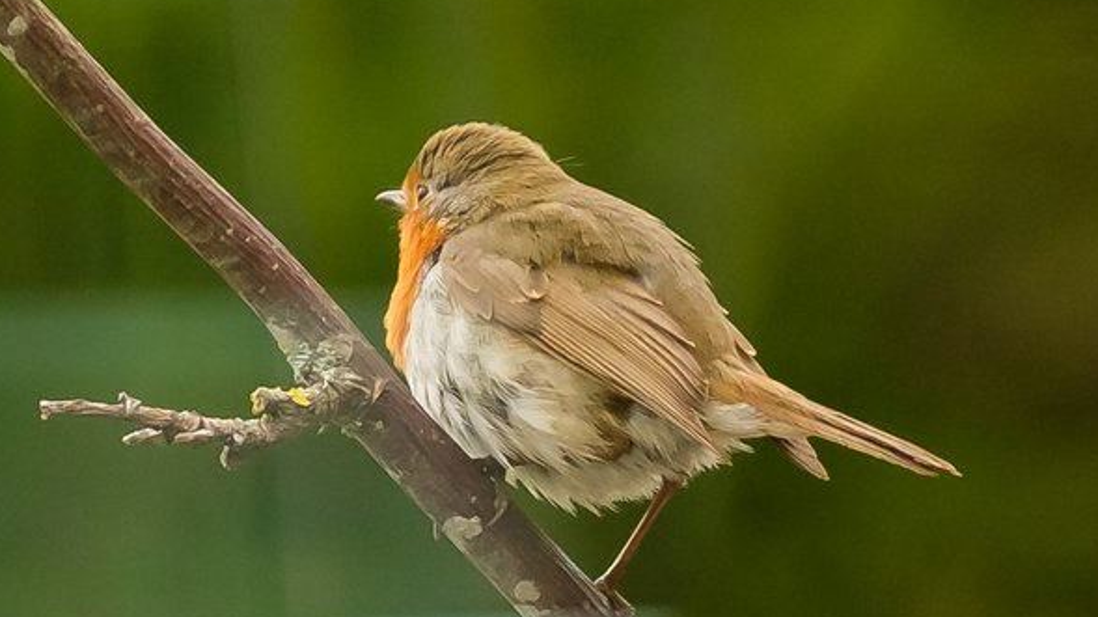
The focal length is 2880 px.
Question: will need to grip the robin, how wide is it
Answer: 0.060 m

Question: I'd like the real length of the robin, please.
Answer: 0.131 m

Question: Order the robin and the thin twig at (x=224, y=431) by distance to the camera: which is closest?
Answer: the thin twig

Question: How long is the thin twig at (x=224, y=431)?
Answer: 0.059 m

